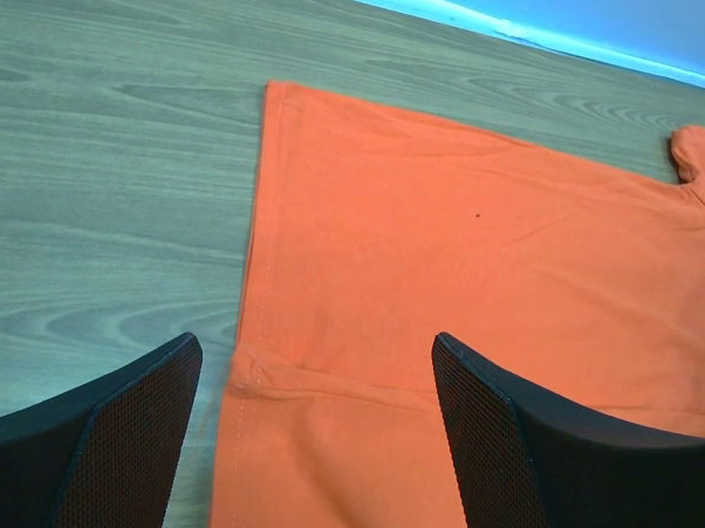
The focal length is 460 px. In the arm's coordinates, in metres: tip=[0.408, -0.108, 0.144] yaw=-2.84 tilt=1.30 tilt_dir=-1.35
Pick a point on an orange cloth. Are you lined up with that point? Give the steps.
Orange cloth: at (406, 227)
Going straight down, the gripper lands at: (261, 405)
Offset right in the image ≈ 0.097 m
Offset up in the image ≈ 0.129 m
Image right, in the arm's axes = (cos(yaw), sin(yaw)) = (cos(-2.84), sin(-2.84)) = (-0.955, -0.297)
Image up, in the arm's axes = (-sin(yaw), cos(yaw)) = (0.297, -0.955)
Move = offset right × image right + offset up × image up = 0.097 × (-0.955, -0.297) + 0.129 × (0.297, -0.955) = (-0.054, -0.152) m
Goal = tip + move = (0.408, -0.108) + (-0.054, -0.152) = (0.354, -0.260) m
Length of the move = √((-0.054)² + (-0.152)²) = 0.161 m
Lined up (within 0.02 m)? 0.161 ≥ 0.02, so no
